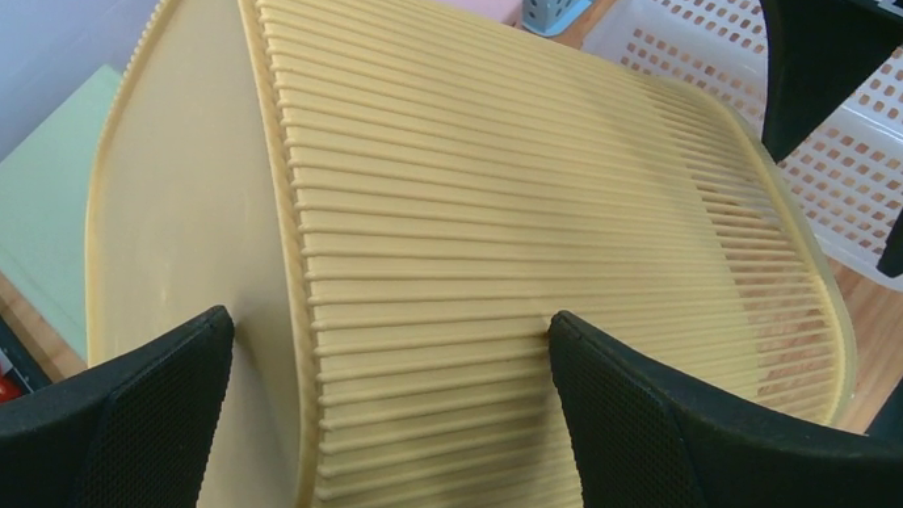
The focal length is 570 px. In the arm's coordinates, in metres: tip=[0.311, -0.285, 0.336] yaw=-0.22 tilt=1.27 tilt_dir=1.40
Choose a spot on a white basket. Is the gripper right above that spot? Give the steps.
White basket: pixel (683, 29)
Spot straight below the gripper: (390, 319)
Error right in the image: about 0.183 m
Error up in the image: about 0.280 m
Image right, in the arm's axes = (cos(yaw), sin(yaw)) = (cos(-0.22), sin(-0.22)) = (0.976, -0.218)
Image up, in the arm's axes = (-sin(yaw), cos(yaw)) = (0.218, 0.976)
Move = error right * image right + error up * image up = 0.183 * (0.976, -0.218) + 0.280 * (0.218, 0.976) = (0.240, 0.233) m
New position = tip + move = (0.311, -0.285) + (0.240, 0.233) = (0.551, -0.052) m
Distance to move = sqrt(0.240^2 + 0.233^2) = 0.334 m
Lined up (within 0.02 m)? 0.334 >= 0.02, so no
